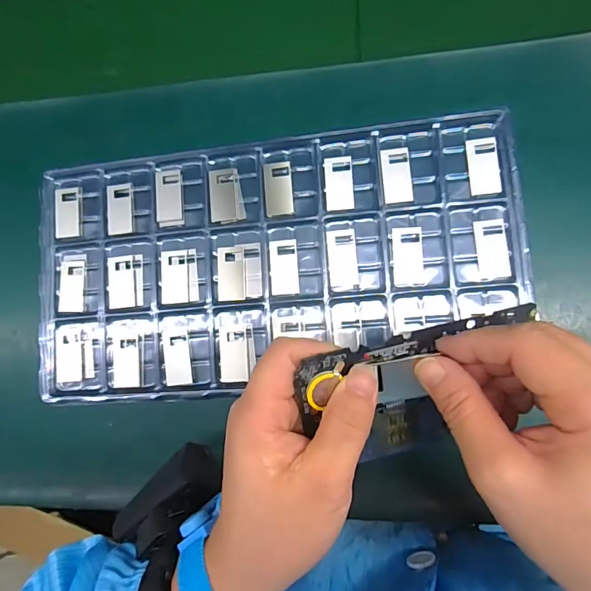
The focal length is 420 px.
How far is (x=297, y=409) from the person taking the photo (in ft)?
0.661

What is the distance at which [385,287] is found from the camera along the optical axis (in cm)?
32.2

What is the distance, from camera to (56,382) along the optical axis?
352mm

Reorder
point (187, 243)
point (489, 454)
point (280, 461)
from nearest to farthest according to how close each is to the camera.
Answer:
point (489, 454) < point (280, 461) < point (187, 243)

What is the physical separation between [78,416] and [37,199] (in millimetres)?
191

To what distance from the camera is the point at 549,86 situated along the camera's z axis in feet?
1.078

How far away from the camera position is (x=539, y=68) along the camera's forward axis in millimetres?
328

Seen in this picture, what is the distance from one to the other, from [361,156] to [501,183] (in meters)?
0.108

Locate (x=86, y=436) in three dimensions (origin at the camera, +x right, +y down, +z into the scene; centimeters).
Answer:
(-17.1, 11.5, 34.3)

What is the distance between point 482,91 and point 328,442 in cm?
31.1

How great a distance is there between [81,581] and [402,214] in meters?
0.315

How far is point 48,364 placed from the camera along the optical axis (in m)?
0.351

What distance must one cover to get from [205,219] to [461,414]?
0.250 m

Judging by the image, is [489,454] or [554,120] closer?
[489,454]

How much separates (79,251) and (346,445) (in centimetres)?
29.8

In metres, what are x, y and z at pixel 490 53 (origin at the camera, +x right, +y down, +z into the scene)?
(0.153, -0.191, 0.336)

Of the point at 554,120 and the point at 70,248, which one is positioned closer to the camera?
the point at 554,120

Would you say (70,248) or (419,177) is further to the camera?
(70,248)

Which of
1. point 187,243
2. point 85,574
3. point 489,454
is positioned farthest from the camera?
point 187,243

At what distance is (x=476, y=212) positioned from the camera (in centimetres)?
32.3

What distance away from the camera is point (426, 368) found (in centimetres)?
19.2

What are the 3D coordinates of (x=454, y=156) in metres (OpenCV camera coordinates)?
(0.123, -0.107, 0.330)

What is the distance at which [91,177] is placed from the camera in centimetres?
37.0
